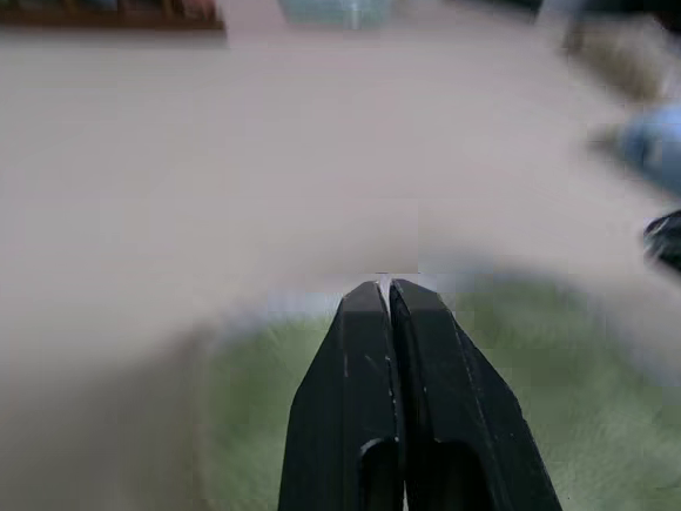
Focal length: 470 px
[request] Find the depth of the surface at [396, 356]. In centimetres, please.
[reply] 7.7
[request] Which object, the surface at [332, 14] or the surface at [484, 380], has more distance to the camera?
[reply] surface at [332, 14]
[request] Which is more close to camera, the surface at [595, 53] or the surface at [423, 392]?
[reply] surface at [423, 392]
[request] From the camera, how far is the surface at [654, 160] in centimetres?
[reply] 37.1
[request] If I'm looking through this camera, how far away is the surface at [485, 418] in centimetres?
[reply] 6.1
